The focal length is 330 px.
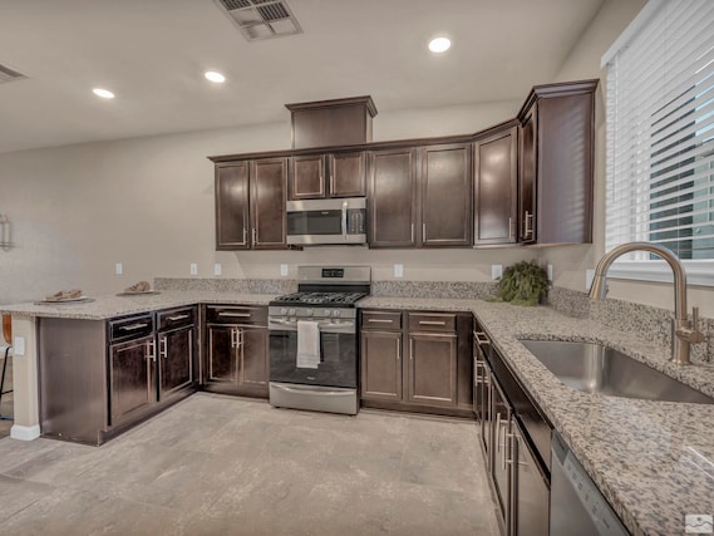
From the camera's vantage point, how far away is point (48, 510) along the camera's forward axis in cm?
176

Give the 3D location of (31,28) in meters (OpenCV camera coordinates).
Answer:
(-2.12, -1.56, 2.17)

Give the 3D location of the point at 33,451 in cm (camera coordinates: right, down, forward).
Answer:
(-224, 127, 230)

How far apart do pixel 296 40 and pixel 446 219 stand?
1785 millimetres

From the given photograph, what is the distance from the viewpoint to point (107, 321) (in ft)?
7.75

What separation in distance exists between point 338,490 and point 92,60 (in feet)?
11.5

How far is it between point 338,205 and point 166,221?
2.33 metres

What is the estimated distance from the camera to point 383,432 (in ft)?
8.25

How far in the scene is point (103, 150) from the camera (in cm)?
422

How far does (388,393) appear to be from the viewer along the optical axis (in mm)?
2786

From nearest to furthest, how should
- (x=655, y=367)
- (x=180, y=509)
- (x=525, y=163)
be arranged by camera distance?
(x=655, y=367) → (x=180, y=509) → (x=525, y=163)

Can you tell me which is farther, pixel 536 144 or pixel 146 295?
pixel 146 295

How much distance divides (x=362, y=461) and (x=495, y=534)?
33.6 inches

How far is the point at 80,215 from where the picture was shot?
4.35m

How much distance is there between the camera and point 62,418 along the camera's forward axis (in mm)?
2445

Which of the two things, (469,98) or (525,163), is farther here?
(469,98)

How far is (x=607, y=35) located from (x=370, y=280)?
248 centimetres

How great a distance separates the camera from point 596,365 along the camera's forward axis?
1.51 m

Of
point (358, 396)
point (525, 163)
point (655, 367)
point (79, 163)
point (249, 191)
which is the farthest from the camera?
point (79, 163)

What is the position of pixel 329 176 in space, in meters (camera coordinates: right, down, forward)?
(-0.26, -0.87, 3.13)

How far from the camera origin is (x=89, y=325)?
7.75ft

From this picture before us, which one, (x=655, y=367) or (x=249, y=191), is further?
(x=249, y=191)

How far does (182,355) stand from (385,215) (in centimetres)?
230
